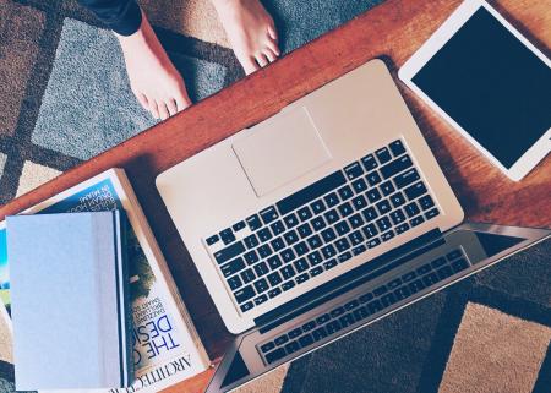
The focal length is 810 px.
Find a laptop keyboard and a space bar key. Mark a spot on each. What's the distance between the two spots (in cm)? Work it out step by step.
Laptop keyboard: pixel (321, 225), depth ~ 100.4 cm
Space bar key: pixel (311, 192), depth ~ 99.9 cm
Offset across the image ~ 4.3 cm
Depth offset = 100.4 - 99.9 = 0.5 cm
Distance = sqrt(offset across the image**2 + depth offset**2) = sqrt(4.3**2 + 0.5**2) = 4.3 cm
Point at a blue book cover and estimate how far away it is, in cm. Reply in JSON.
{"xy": [69, 300], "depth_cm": 99.2}
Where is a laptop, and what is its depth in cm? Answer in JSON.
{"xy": [322, 222], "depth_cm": 100.3}
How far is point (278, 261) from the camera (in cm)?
100.9
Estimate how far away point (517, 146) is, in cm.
98.3
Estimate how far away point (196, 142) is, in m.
1.024
